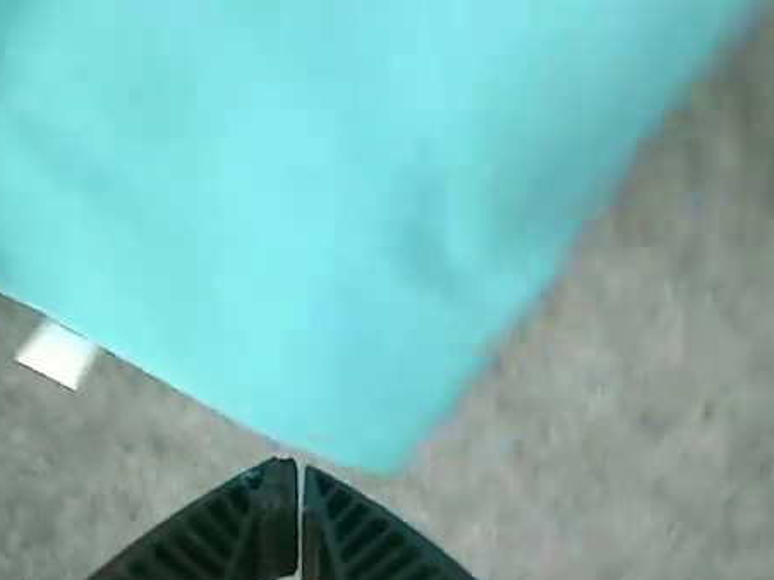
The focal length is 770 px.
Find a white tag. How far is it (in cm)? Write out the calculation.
Location: (55, 354)
Edge pixels: (28, 338), (88, 368)
Apparent span = sqrt((88 - 28)^2 + (368 - 338)^2) = 67 px
True span ≈ 1.8 cm
Distance from the camera = focal length * true span / apparent span = 770 * 1.8 / 67 = 20.7 cm
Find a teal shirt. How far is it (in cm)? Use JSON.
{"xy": [265, 170], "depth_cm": 19.3}
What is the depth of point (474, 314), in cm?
20.8
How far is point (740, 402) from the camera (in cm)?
21.8
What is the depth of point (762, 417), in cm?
22.0
